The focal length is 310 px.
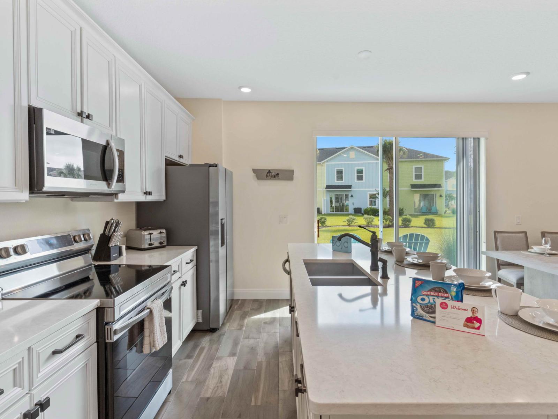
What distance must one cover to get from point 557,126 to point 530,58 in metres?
1.93

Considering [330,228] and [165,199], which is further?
[330,228]

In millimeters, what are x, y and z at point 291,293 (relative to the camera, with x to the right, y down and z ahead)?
(90, 605, 2225)

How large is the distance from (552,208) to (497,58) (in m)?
2.49

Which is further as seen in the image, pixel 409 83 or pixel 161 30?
pixel 409 83

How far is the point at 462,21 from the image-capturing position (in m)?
2.20

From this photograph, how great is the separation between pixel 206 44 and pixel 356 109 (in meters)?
2.23

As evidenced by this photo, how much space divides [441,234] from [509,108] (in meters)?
1.87

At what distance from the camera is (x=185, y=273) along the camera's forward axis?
2654 mm

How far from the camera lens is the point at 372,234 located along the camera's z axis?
1.90 m

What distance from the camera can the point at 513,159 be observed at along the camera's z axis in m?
4.07

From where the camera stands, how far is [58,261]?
70.6 inches

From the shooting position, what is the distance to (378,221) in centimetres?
415

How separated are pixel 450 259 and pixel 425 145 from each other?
1600 millimetres

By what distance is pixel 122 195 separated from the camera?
220cm

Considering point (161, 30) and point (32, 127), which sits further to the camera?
point (161, 30)

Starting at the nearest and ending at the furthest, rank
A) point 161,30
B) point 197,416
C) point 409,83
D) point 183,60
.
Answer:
point 197,416 < point 161,30 < point 183,60 < point 409,83

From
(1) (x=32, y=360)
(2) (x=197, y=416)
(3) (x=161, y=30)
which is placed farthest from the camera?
(3) (x=161, y=30)

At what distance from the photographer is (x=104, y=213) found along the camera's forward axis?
259 centimetres

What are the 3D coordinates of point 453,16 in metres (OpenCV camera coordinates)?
(1.21, -1.34, 2.14)

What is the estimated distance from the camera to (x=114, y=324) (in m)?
1.37

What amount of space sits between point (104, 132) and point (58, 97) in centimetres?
35

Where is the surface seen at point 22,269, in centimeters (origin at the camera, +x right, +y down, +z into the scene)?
(-130, 30, 155)
